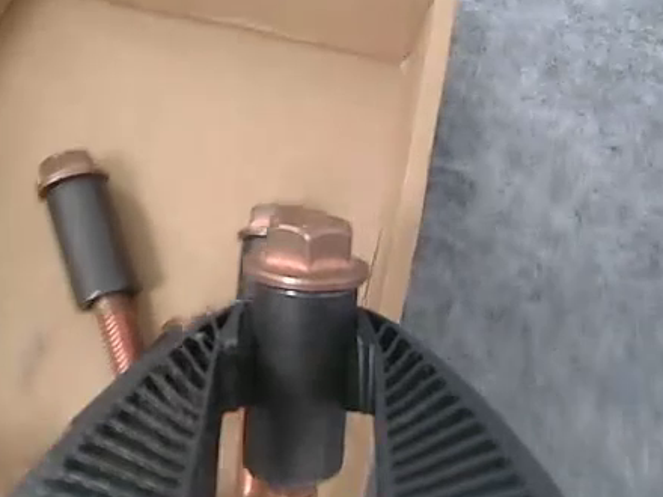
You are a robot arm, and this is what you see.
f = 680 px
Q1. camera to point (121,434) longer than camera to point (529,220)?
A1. No.

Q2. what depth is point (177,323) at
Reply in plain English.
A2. The distance from the camera to point (177,323) is 19.2 cm.

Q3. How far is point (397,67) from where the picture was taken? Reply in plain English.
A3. From the lens, point (397,67) is about 21.6 cm away.

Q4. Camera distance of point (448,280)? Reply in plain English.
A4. Point (448,280) lies at roughly 19.8 cm from the camera.

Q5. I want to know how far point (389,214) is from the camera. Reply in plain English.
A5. Measured from the camera, point (389,214) is 18.4 cm away.

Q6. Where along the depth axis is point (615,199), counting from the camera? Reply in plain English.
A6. Point (615,199) sits 20.6 cm from the camera.

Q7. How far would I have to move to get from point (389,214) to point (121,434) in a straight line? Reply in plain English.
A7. As the crow flies, point (389,214) to point (121,434) is 10.8 cm.

